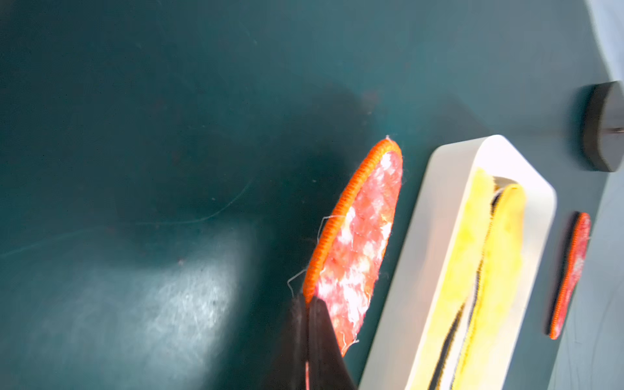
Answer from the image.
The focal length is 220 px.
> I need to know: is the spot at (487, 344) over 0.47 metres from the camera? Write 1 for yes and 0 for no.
0
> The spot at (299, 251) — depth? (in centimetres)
It's roughly 14.6 centimetres from the lens.
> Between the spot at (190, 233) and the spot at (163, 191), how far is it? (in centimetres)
roughly 2.4 centimetres
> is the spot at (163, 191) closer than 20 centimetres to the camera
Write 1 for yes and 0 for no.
1
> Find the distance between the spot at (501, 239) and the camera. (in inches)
8.6 inches from the camera.
